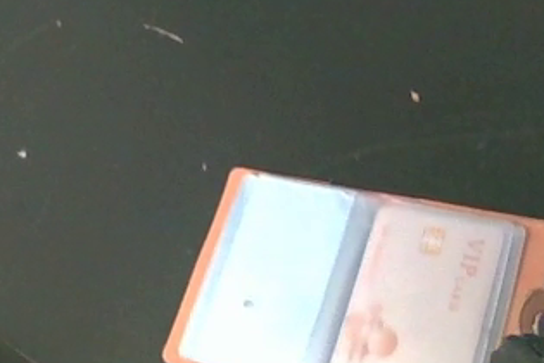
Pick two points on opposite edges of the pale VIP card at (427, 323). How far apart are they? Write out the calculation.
Actual span ~ 5.5 cm
Edge pixels: (351, 300), (486, 342)
Apparent span = sqrt((486 - 351)**2 + (342 - 300)**2) = 141 px
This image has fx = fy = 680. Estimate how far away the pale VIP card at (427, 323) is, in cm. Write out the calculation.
Depth = focal length * actual span / apparent span = 680 * 5.5 / 141 = 26.5 cm
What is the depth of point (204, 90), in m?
0.404
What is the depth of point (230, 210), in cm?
33.8
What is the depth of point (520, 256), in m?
0.263
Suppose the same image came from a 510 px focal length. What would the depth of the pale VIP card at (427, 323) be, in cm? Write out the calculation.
Depth = focal length * actual span / apparent span = 510 * 5.5 / 141 = 19.9 cm
